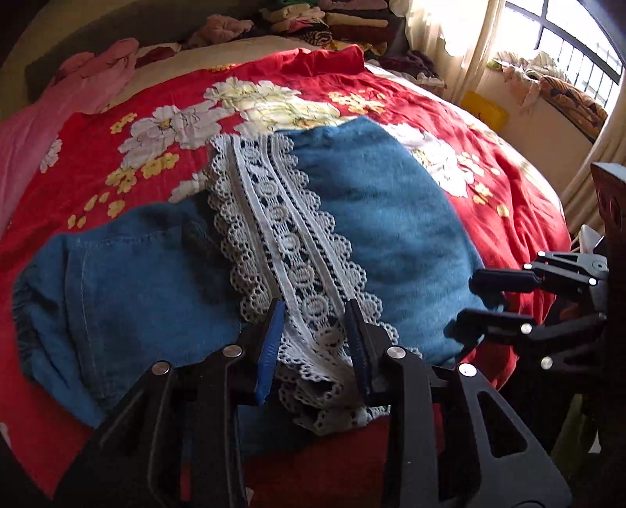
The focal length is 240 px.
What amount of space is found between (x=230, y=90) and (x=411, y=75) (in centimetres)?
141.1

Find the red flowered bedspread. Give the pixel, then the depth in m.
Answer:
[164, 117], 0.258 m

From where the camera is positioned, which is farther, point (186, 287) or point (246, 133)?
point (246, 133)

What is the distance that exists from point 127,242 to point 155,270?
0.114 ft

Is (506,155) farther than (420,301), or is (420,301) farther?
(506,155)

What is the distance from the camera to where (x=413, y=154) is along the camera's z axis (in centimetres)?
23.2

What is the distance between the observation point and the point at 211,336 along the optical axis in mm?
108

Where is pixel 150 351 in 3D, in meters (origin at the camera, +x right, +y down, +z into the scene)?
(-0.076, 0.048, 0.087)

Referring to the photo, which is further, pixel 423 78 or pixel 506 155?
pixel 423 78

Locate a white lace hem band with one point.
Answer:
(282,219)

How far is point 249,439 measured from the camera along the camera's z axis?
0.085m

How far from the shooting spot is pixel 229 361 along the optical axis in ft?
0.227

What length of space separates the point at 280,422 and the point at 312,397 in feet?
0.079

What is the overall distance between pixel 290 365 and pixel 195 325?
0.169 feet

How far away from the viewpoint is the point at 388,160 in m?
0.191

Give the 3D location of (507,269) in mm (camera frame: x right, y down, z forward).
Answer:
(152, 16, 142)

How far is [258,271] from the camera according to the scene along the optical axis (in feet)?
0.418

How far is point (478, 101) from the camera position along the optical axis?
1.069 meters

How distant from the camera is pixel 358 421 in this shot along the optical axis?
0.092m
